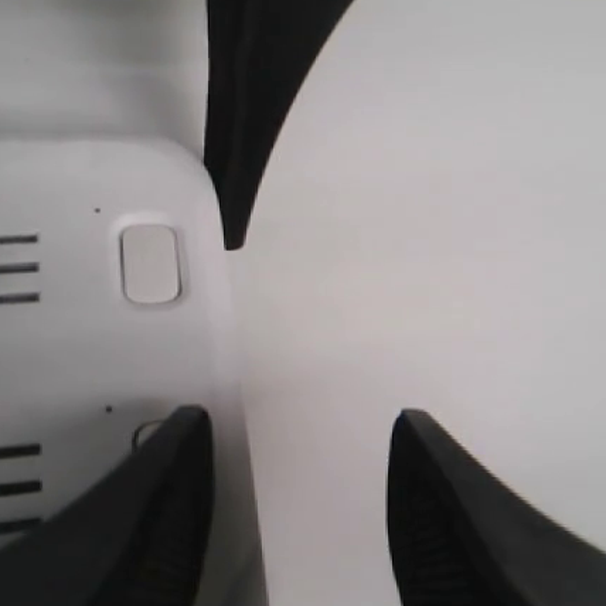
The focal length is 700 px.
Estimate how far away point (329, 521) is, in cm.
16.0
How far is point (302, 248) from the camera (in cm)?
18.4
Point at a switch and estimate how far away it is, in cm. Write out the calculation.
Pixel: (149, 245)
Edges: (122, 264), (179, 264)
Apparent size = 179 − 122 = 57 px
True size ≈ 1.1 cm
Depth = focal length × true size / apparent size = 700 × 1.1 / 57 = 13.5 cm
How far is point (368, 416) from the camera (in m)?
0.171
